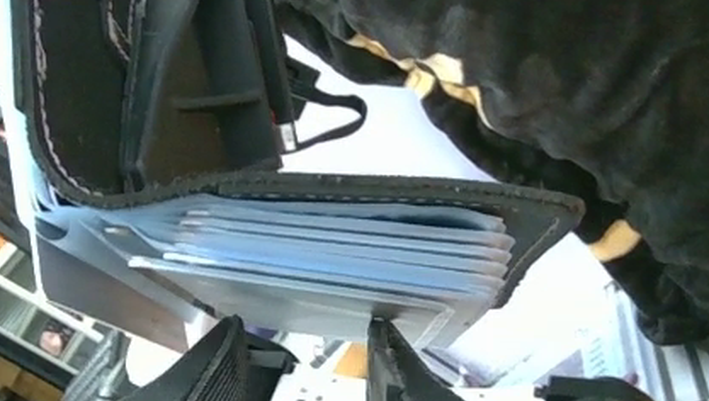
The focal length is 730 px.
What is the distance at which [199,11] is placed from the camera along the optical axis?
21.8 cm

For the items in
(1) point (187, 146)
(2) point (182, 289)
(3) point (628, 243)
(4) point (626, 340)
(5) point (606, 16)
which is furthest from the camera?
(4) point (626, 340)

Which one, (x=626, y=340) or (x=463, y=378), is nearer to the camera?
(x=626, y=340)

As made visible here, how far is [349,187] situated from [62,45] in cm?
6.7

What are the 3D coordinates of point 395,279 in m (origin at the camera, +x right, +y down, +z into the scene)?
(0.007, 0.014, 0.126)

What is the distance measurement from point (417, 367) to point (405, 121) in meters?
0.607

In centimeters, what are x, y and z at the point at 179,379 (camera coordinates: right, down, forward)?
(-2.6, 2.7, 10.7)

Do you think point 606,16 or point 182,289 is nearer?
point 182,289

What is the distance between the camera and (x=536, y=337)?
0.824 metres

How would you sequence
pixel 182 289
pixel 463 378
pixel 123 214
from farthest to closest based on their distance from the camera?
pixel 463 378
pixel 182 289
pixel 123 214

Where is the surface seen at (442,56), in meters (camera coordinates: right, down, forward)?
(0.057, -0.093, 0.486)

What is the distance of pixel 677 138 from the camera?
1.482 ft

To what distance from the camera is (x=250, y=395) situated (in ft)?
1.721

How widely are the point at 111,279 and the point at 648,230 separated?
0.491 meters

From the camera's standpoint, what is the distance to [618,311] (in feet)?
2.394

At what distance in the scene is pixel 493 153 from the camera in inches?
22.58

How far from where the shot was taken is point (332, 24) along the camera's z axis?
54.8cm

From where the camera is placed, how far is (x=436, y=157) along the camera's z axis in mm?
724

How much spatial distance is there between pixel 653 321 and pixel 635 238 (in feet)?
0.270

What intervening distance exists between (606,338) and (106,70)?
650 millimetres

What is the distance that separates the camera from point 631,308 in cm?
71.4

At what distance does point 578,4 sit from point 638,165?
0.127m

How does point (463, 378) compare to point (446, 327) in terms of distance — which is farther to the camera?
point (463, 378)
